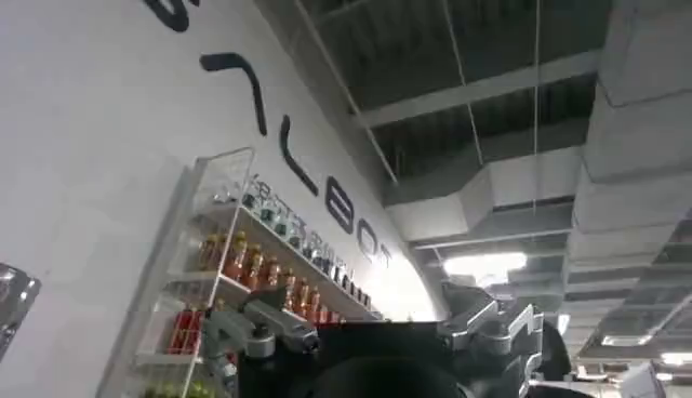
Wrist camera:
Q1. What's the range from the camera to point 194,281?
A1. 109.7 centimetres

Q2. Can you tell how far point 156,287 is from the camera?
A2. 108.9 centimetres

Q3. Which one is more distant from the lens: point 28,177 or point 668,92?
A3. Point 668,92

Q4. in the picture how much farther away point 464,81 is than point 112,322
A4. 151.3 centimetres

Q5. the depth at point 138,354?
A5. 99.0 centimetres

